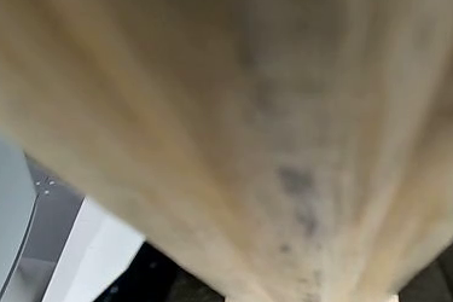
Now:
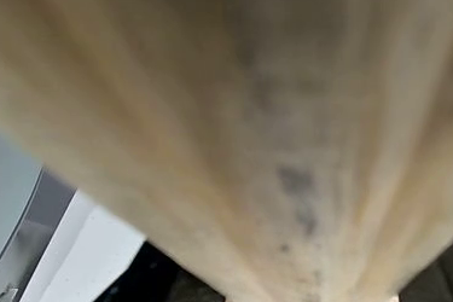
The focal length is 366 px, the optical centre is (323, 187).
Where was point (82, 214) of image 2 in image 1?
[82, 245]
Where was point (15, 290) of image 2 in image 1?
out of view
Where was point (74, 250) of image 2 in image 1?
[76, 281]
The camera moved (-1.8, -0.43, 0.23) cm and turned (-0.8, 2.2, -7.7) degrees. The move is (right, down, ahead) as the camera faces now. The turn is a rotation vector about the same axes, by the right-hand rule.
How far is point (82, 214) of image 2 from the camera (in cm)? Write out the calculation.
Match in image 1: (82, 245)
Lens distortion: small
Without the rotation = (82, 245) rotated by (0.8, -2.2, 7.7) degrees = (56, 207)
Parallax in x = 56 - 82 = -26 px
Pixels from centre = 56 - 323 = -267 px
Depth = (focal length * move right - pixels from centre * move ahead) / parallax = (366 * (-1.8) - (-267) * 0.23) / (-26) = (-658.8 - (-61.41)) / (-26) = -597.39 / (-26) = 23.0 cm
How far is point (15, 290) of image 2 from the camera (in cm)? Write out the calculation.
Match in image 1: out of view, so can't triangulate
Depth by eye ~ 18.9 cm
